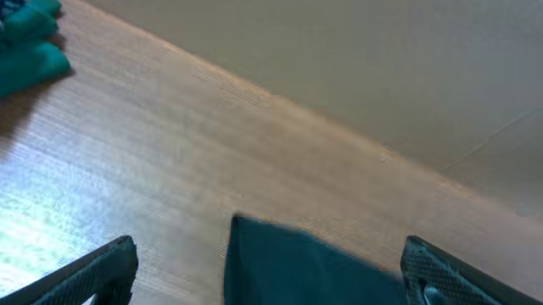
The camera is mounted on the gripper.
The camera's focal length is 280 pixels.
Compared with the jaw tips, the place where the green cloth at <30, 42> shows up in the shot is higher.
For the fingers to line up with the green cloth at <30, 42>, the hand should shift 20.2 cm left.
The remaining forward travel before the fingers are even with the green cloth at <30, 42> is 17.5 cm.
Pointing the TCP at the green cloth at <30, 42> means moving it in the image up.
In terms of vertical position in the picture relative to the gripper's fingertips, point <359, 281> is further down.
